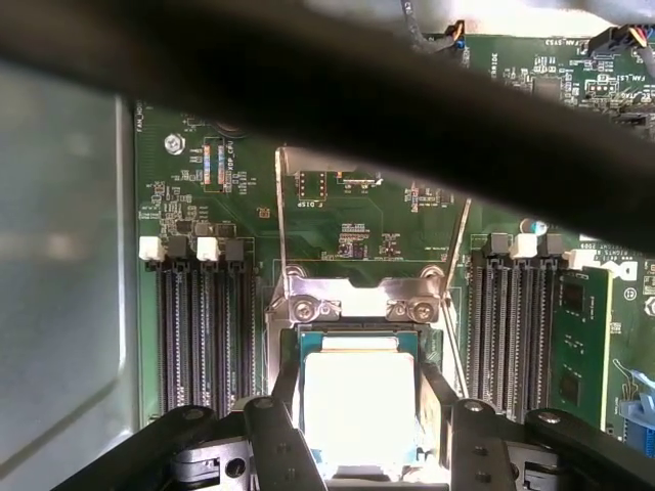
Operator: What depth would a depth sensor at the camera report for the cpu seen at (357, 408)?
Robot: approximately 147 mm
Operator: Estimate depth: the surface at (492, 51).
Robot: approximately 157 mm
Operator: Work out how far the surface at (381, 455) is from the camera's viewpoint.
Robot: approximately 147 mm
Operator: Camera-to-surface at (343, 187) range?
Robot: approximately 159 mm
